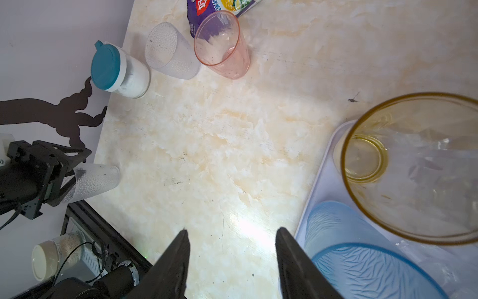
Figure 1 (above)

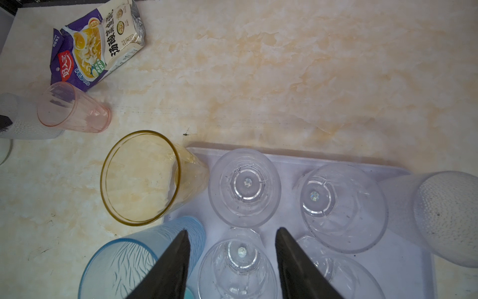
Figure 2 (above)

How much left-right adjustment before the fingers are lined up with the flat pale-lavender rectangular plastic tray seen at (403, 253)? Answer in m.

right: 0.237m

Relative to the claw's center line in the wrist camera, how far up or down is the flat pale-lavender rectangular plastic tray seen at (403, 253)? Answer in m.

down: 0.144m

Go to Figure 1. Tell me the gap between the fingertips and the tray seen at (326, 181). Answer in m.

roughly 0.197m

